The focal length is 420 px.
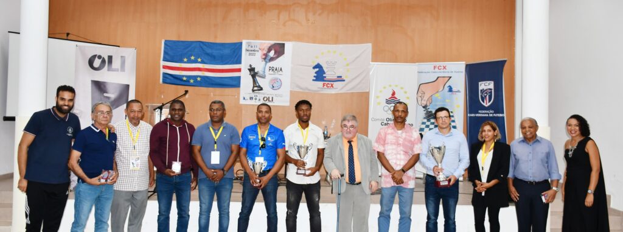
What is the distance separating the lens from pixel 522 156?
4070mm

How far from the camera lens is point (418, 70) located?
26.1 feet

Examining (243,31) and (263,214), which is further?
(243,31)

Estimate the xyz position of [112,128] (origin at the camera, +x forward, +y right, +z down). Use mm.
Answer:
(3797, -1782, 114)

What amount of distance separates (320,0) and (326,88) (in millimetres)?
1789

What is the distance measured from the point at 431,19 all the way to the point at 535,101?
148 inches

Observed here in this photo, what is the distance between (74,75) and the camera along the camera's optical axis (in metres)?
7.35

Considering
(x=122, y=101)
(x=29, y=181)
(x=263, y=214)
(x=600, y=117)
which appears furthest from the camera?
(x=122, y=101)

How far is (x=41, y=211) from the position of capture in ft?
11.9

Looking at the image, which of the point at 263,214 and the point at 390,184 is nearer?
the point at 390,184

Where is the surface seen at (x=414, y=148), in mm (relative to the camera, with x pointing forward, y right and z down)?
(4227, 1021, 321)

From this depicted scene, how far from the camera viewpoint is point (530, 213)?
4047 millimetres

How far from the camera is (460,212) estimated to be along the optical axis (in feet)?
17.0

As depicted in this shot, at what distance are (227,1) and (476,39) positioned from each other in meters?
5.01

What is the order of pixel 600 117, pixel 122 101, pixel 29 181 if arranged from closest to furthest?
pixel 29 181, pixel 600 117, pixel 122 101

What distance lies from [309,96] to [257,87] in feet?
3.44

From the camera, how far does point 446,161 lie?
13.5ft

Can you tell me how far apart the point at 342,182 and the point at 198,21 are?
5.66 meters

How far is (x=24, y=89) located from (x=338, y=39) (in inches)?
211

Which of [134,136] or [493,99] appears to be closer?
[134,136]

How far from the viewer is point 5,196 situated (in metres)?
5.86

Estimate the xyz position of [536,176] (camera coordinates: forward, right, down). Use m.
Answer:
(4.00, 2.12, 0.57)

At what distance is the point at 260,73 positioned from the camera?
8.36 meters
